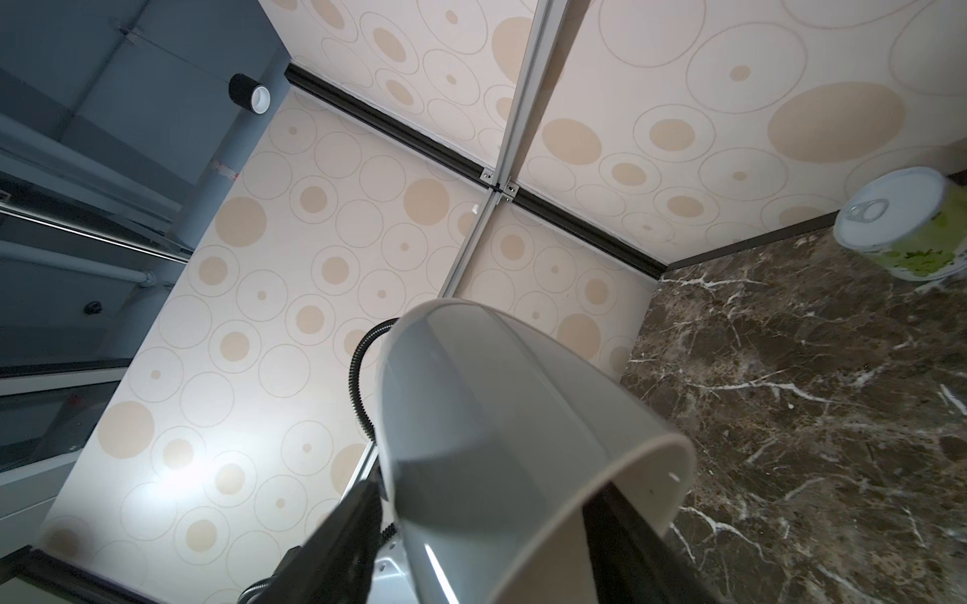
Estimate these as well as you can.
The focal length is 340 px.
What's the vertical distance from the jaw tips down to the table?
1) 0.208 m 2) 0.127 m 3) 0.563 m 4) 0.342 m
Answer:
4
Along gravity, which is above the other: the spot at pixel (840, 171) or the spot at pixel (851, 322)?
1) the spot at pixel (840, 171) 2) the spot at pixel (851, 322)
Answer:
1
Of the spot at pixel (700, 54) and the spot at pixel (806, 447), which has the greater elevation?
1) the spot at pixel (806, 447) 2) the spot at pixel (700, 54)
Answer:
2
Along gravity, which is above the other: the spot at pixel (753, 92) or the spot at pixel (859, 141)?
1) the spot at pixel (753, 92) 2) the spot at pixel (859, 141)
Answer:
1
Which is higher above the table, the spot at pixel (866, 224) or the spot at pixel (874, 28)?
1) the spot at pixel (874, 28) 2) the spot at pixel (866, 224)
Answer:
1
